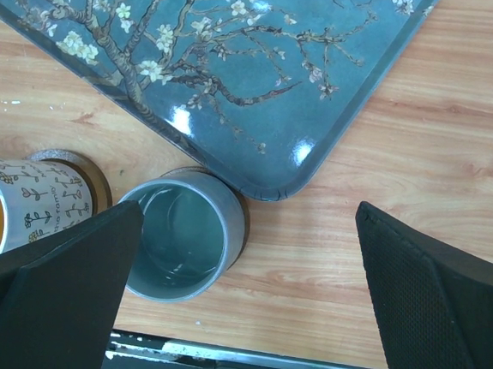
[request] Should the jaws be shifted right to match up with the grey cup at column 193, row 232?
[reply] no
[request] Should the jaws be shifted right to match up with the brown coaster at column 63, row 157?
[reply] no
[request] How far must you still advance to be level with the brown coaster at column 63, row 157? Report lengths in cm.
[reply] 15
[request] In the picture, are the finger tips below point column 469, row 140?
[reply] yes
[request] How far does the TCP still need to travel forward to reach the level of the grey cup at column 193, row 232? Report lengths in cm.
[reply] 9
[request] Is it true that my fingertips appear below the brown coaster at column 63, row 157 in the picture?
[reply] yes
